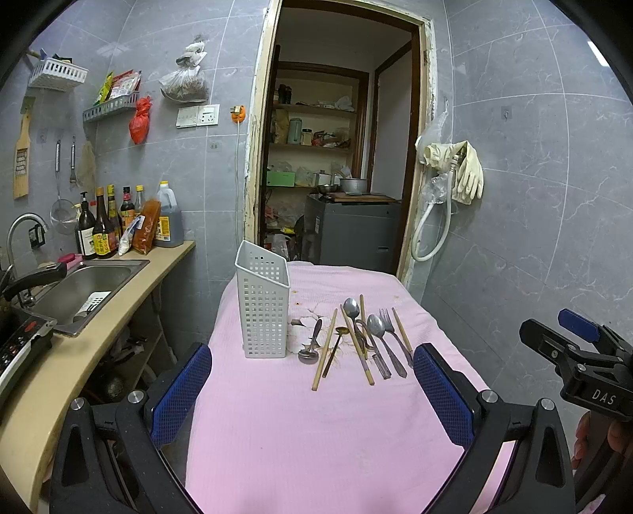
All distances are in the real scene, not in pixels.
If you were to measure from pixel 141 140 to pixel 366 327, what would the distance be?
39.56 inches

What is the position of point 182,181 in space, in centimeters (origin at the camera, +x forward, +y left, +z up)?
(79.4, 50.3, 36.2)

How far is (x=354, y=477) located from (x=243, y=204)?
0.90 meters

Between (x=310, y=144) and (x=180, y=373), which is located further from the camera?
(x=310, y=144)

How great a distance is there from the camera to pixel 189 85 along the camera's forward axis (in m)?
0.57

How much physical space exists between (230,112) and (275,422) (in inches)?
37.10

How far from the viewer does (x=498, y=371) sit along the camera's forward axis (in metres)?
0.60

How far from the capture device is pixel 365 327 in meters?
0.48

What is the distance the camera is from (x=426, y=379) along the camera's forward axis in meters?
0.09

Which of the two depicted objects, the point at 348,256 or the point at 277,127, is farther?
the point at 277,127

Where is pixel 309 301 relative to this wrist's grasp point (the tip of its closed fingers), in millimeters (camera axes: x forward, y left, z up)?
(430, 6, -27)

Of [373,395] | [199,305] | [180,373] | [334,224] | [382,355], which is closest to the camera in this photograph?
[180,373]

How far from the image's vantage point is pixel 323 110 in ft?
5.93

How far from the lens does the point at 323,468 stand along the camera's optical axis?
0.21m

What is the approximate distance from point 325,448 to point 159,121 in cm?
110.5

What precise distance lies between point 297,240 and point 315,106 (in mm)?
1227

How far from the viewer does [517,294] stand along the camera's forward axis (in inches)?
22.26

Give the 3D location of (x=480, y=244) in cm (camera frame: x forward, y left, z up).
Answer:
(74.0, -62.2, 11.2)

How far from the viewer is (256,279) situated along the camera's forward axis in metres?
0.32

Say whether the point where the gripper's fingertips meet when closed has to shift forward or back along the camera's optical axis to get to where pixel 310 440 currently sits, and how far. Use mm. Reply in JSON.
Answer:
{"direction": "forward", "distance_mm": 121}

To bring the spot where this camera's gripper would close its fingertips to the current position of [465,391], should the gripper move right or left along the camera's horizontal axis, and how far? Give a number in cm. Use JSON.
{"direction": "right", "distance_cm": 5.4}

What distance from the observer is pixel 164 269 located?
636 millimetres

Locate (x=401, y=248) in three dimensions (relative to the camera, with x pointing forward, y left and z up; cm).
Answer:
(109.4, -42.1, 12.8)

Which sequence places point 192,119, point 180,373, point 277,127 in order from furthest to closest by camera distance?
point 277,127
point 192,119
point 180,373

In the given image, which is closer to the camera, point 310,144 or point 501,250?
point 501,250

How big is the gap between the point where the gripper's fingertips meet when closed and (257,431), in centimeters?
21.6

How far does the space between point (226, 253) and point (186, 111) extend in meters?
0.61
